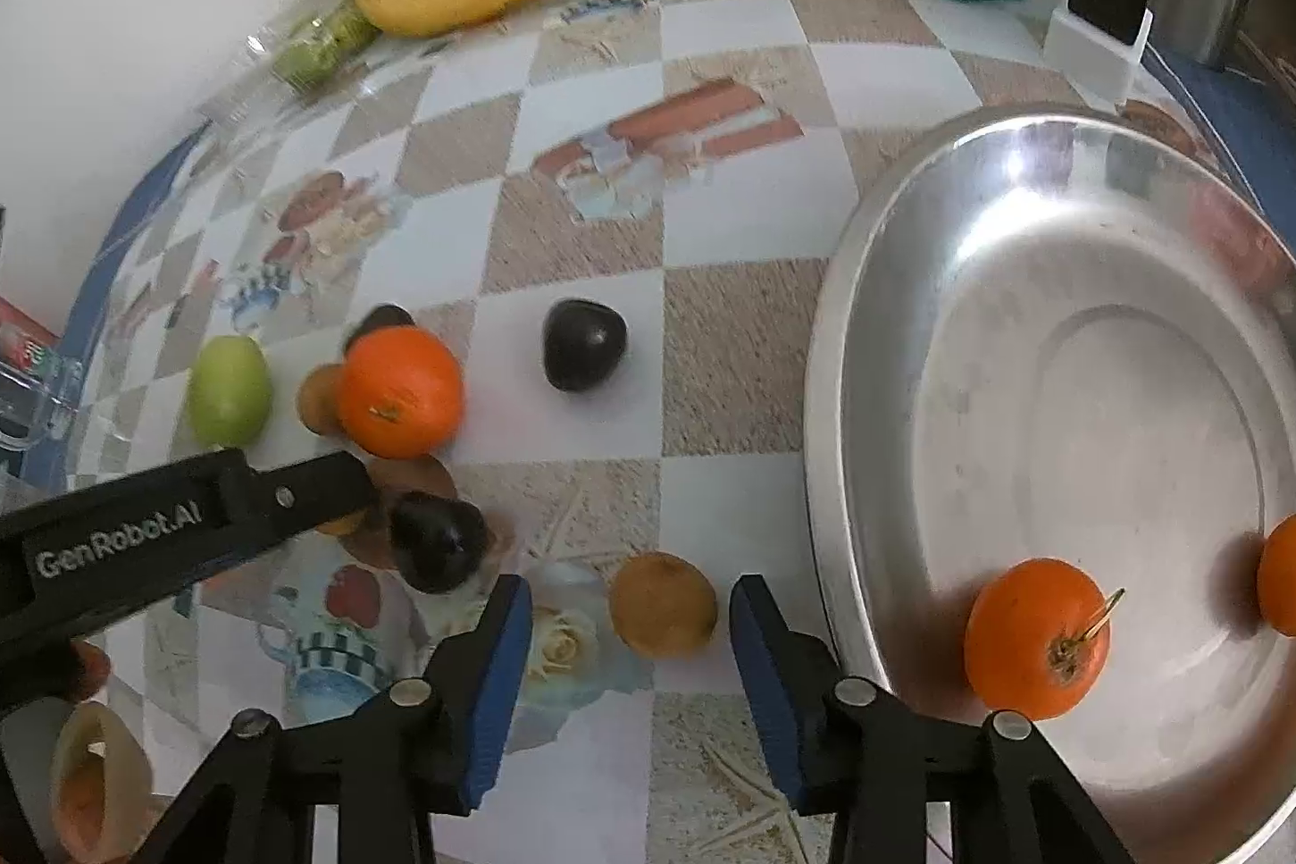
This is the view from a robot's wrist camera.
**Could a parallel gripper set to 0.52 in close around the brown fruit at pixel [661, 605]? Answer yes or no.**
no

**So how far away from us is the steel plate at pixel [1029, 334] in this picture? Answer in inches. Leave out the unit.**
5.0

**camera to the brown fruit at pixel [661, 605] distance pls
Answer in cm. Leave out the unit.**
12.0

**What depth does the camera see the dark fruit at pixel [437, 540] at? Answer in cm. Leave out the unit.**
13.7

